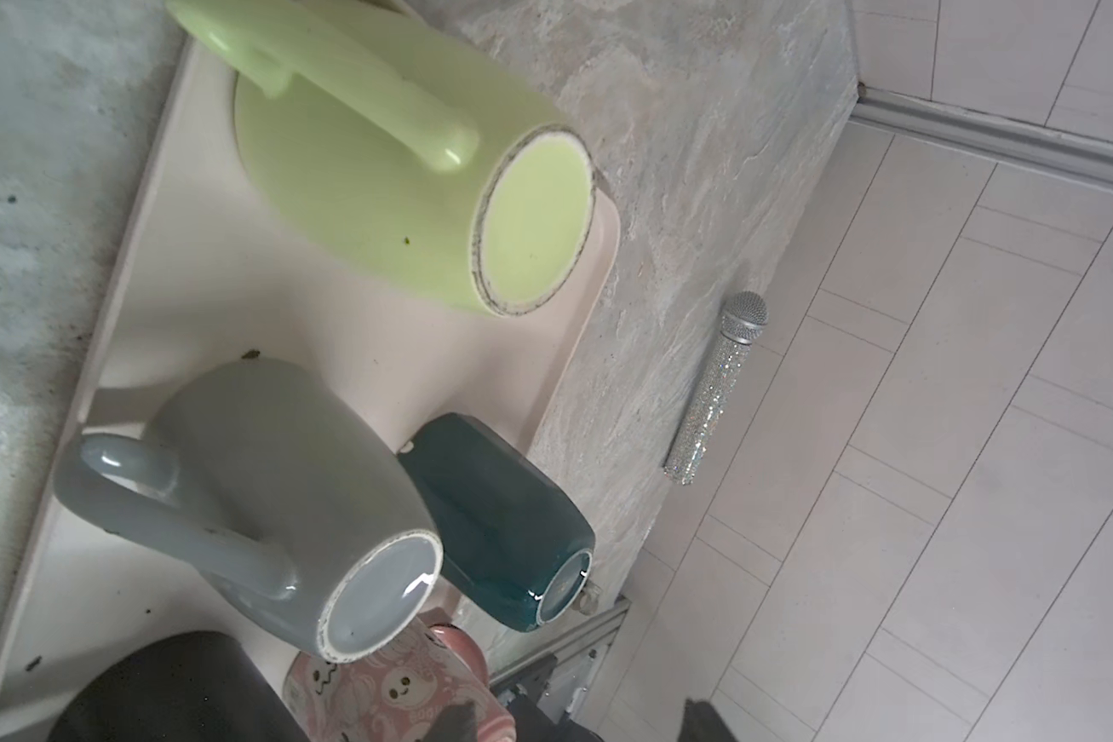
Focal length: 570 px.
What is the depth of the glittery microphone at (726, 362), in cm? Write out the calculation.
Real size ≈ 23.8 cm
Endpoints: (681, 484), (753, 292)
Apparent size = √((753 - 681)² + (484 - 292)²) = 205 px
Depth = focal length × real size / apparent size = 570 × 23.8 / 205 = 66.2 cm
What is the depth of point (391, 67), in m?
0.15
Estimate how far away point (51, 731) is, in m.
0.24
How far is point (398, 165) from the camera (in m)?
0.16
